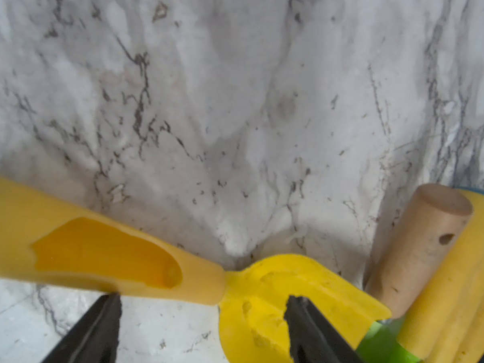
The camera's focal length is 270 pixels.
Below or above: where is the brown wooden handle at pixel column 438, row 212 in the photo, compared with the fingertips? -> above
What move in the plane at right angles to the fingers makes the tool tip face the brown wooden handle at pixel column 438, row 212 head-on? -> right by 107 mm, then up by 12 mm
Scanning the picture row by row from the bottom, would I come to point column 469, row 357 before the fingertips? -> yes
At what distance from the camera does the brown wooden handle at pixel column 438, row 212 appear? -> 122 mm
